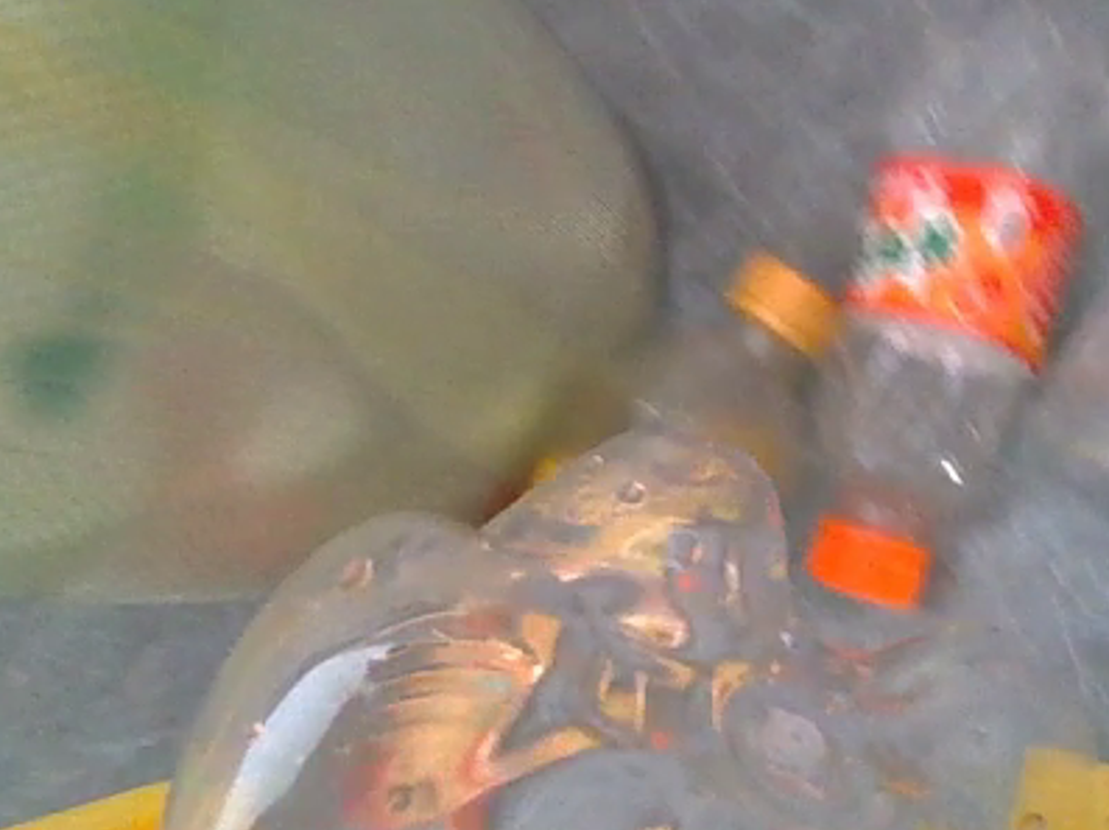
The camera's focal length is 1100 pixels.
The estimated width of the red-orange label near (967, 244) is 5.1 cm.
